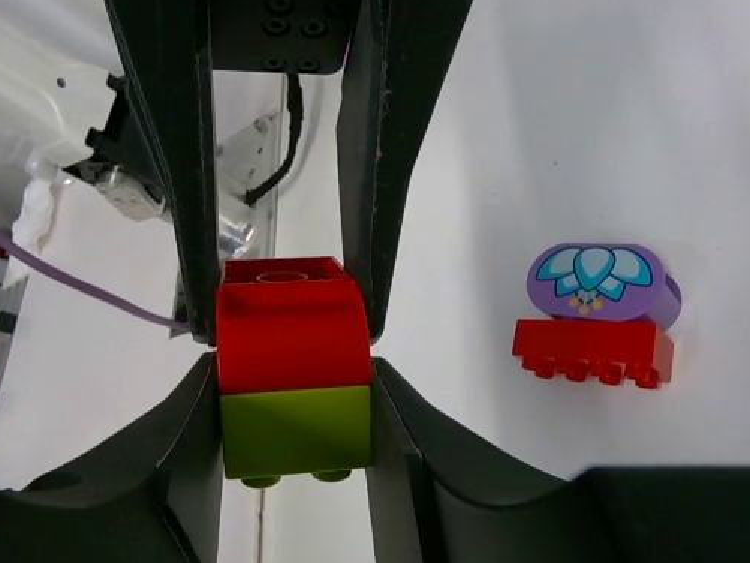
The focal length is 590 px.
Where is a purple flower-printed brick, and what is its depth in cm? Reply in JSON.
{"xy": [584, 280], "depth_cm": 27.9}
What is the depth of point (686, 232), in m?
0.284
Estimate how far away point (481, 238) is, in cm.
36.3
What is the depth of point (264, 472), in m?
0.125
